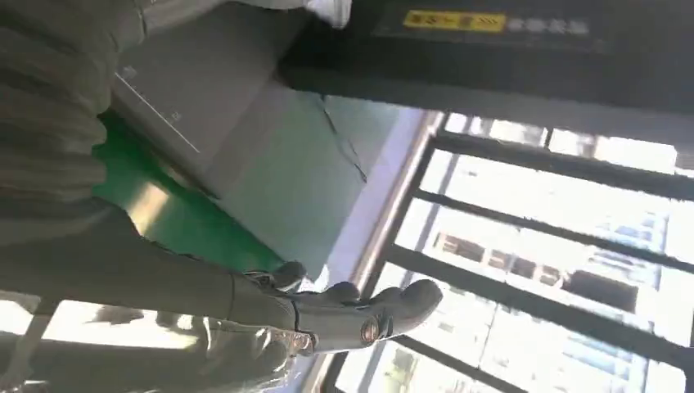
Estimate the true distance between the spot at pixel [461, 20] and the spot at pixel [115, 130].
31.3cm
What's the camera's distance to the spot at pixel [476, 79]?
28.6cm
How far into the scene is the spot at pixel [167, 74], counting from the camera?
26.8cm
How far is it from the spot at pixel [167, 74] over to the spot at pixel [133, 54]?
2.8cm
